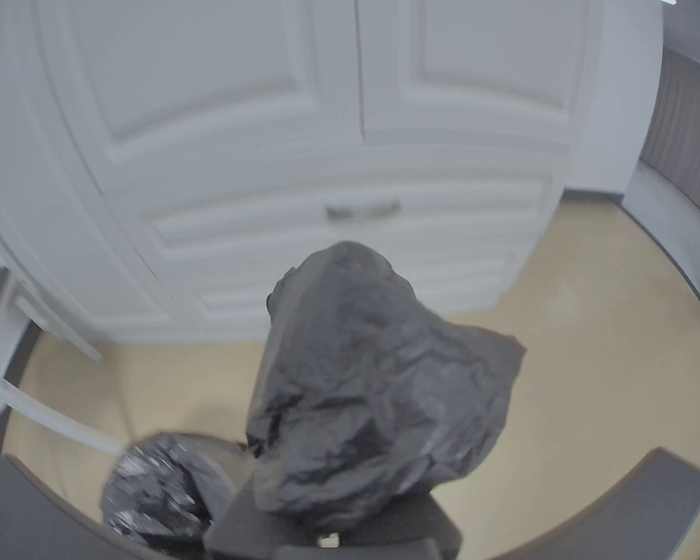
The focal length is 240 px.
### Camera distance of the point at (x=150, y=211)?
Somewhere near 27.3 centimeters.

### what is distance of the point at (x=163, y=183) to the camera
25.0 centimeters from the camera.

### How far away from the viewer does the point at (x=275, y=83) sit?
About 20.0 centimeters.

